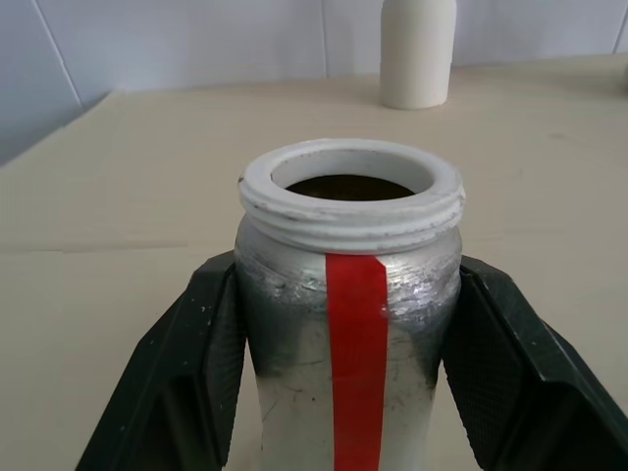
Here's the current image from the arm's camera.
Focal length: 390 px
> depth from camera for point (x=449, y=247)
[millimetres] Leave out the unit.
70
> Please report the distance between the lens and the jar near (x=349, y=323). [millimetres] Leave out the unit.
64
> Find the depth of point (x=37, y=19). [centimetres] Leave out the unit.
57.6
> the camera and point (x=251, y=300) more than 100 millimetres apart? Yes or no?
No.
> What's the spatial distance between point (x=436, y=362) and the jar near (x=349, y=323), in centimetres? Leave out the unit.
2.5
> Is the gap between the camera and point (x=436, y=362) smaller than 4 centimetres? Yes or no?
No.
